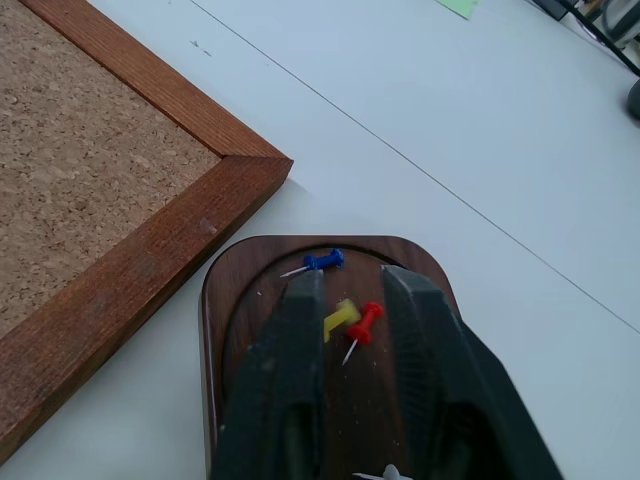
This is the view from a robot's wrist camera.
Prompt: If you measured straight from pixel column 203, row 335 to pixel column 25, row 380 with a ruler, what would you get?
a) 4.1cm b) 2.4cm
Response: a) 4.1cm

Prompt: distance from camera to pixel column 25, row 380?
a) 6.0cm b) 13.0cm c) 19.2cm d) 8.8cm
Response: d) 8.8cm

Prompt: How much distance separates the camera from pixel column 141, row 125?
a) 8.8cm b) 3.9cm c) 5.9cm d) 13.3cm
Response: d) 13.3cm

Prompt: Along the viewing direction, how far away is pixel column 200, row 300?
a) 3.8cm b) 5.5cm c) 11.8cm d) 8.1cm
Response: c) 11.8cm

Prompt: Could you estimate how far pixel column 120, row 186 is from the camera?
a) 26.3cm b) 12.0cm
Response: b) 12.0cm

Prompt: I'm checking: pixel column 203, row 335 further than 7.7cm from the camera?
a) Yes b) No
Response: a) Yes

